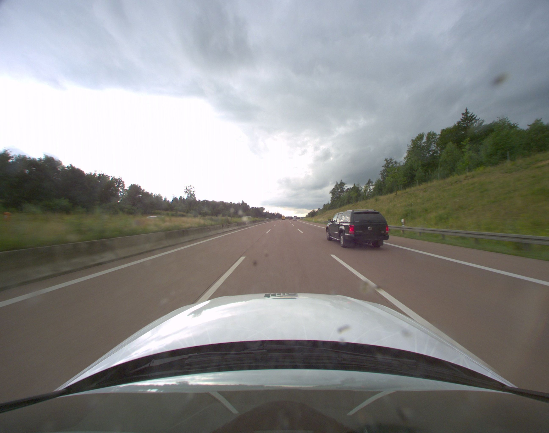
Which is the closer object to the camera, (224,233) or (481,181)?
(224,233)

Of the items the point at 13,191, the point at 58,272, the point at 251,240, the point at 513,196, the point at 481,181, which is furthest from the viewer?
the point at 13,191

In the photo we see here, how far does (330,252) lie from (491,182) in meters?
21.8

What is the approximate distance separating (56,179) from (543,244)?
61.6 meters

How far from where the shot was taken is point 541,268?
19.0ft

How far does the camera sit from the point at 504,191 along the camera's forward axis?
16628mm

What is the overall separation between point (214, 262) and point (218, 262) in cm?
17

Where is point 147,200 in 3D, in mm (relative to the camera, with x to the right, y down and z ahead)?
(-38971, -4434, 61004)

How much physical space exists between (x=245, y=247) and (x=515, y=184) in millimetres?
22516

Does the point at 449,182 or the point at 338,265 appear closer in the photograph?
the point at 338,265

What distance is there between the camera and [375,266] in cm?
621

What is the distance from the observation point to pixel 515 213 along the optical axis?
13322mm

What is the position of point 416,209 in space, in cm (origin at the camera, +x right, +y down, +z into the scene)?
(1660, -70, 2477)

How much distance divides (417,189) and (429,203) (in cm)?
1083

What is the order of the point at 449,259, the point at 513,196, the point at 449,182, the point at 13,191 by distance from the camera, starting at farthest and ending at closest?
the point at 13,191
the point at 449,182
the point at 513,196
the point at 449,259

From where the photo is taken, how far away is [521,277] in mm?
4926

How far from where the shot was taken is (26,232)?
6.03m

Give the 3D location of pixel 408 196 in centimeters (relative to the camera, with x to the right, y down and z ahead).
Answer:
(2062, -291, 3251)

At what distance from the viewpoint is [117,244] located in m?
7.87

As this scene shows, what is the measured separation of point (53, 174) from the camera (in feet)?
129

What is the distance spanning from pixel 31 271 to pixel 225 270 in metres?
4.66

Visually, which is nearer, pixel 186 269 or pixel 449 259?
pixel 186 269

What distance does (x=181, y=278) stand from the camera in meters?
5.21
